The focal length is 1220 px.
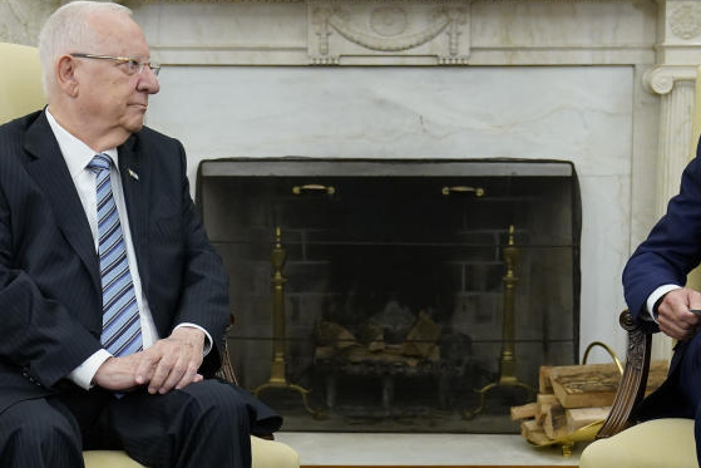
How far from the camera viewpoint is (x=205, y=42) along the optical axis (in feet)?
14.9

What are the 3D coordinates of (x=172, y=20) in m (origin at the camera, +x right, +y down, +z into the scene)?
(-0.65, -0.78, 4.52)

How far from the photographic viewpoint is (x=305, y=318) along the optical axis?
452cm

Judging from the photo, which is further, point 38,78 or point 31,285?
point 38,78

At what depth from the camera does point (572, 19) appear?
4.45 metres

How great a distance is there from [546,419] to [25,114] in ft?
7.11

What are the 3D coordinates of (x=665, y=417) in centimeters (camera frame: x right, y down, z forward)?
(63, 37, 243)

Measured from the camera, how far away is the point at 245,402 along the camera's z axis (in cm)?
223

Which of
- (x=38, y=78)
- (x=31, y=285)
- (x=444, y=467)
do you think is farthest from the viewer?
(x=444, y=467)

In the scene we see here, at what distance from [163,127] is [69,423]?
2.59 metres

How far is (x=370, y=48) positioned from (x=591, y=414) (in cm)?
155

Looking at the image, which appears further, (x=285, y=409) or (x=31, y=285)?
(x=285, y=409)

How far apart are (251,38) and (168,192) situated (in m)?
2.09

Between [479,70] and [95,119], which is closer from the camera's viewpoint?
[95,119]

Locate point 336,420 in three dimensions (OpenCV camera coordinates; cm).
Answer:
(-5, 68, 443)

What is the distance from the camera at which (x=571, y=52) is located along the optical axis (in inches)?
176

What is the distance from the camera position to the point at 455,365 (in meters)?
4.50

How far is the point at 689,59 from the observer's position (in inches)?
171

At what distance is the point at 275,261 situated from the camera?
14.6ft

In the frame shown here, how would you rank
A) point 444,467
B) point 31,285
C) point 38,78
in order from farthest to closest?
point 444,467
point 38,78
point 31,285

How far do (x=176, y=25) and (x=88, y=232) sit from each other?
7.53ft

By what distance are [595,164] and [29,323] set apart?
278 centimetres

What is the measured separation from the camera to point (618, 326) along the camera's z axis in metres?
4.62
